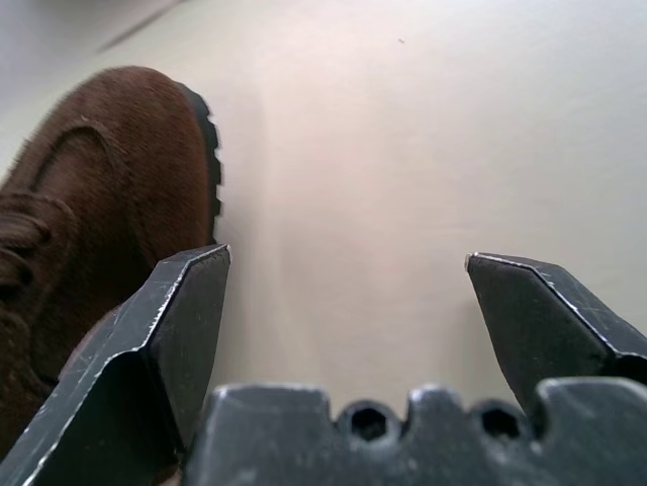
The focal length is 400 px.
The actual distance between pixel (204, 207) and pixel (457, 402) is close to 0.095 m.
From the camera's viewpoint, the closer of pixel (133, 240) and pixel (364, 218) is pixel (133, 240).
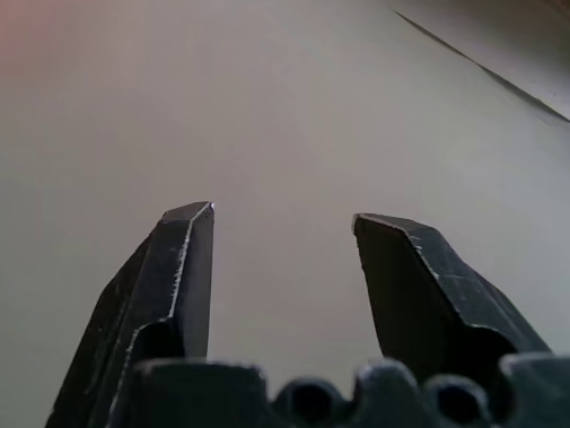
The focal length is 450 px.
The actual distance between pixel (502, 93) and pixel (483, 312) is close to 0.200 m.
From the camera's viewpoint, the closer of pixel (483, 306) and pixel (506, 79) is pixel (483, 306).
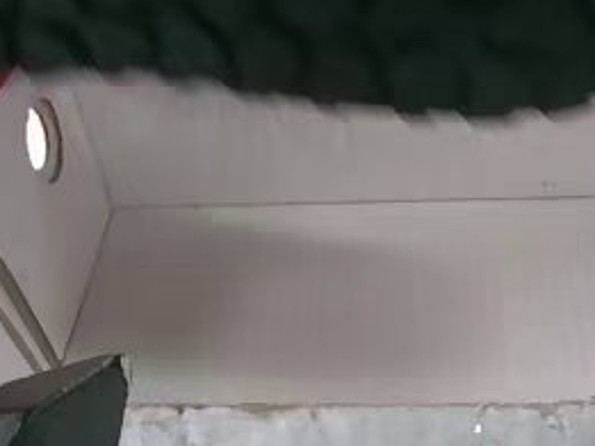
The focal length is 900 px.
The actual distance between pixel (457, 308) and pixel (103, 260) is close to 0.090 m.
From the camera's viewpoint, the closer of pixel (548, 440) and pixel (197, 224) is pixel (548, 440).
